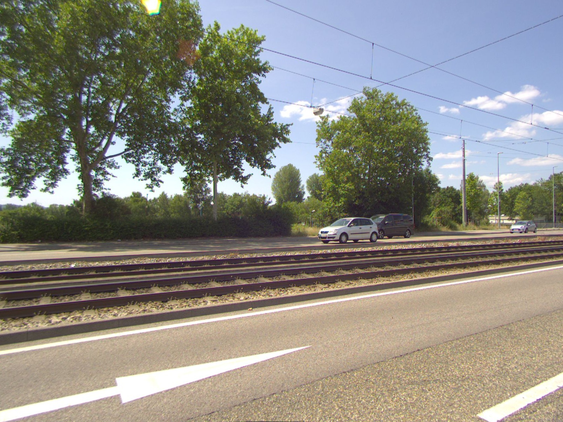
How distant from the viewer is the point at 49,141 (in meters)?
21.1

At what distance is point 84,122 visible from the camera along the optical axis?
21.6 m

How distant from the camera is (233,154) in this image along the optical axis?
30.6 metres

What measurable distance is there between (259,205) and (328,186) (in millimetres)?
7361

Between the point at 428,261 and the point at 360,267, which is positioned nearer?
the point at 360,267

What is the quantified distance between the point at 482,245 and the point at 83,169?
949 inches

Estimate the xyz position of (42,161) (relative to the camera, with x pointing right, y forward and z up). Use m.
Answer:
(-16.86, 24.01, 3.37)

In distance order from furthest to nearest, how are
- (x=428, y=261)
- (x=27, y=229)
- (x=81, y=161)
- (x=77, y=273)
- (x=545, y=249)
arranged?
(x=81, y=161) → (x=27, y=229) → (x=545, y=249) → (x=428, y=261) → (x=77, y=273)

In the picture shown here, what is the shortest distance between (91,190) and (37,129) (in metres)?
5.52

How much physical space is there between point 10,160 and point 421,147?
3316 cm

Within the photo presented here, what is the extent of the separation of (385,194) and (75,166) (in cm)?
2866

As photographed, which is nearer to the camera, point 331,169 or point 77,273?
point 77,273

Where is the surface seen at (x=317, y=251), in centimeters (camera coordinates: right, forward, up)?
(144, 1393, -157)

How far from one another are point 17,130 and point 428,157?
3773cm

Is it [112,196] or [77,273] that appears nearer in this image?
[77,273]

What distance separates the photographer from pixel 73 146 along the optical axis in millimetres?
23497

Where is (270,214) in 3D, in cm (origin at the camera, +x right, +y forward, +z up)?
(-97, 2980, -27)

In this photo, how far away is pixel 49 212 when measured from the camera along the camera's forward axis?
2221cm

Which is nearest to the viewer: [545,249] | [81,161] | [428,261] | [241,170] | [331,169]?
[428,261]

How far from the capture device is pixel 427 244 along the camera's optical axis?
1760 cm

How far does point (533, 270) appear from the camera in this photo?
9377 millimetres

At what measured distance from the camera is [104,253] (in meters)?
12.4

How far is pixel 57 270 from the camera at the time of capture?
9.13 m
